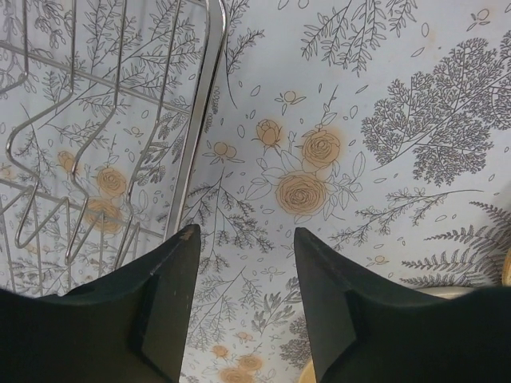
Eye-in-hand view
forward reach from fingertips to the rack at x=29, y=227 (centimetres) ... 9.0
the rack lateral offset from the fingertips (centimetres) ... 22.0 left
